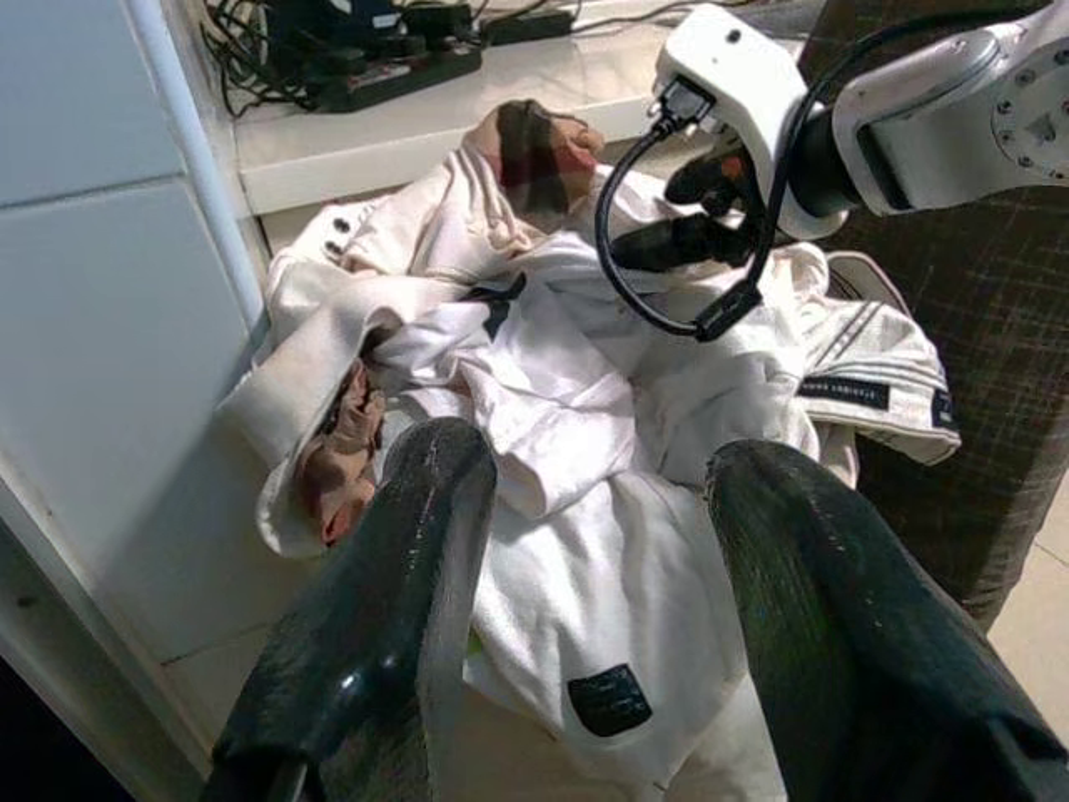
Prompt: need width of the brownish garment at x=331, y=480
Answer in a sentence.
Response: It measures about 2.9 cm.

Prompt: the depth at the brownish garment at x=331, y=480? Answer in a sentence.
Response: I'd estimate 30.1 cm.

Prompt: The brownish garment at x=331, y=480 length? Answer in a sentence.
Response: I make the brownish garment at x=331, y=480 about 6.3 cm.

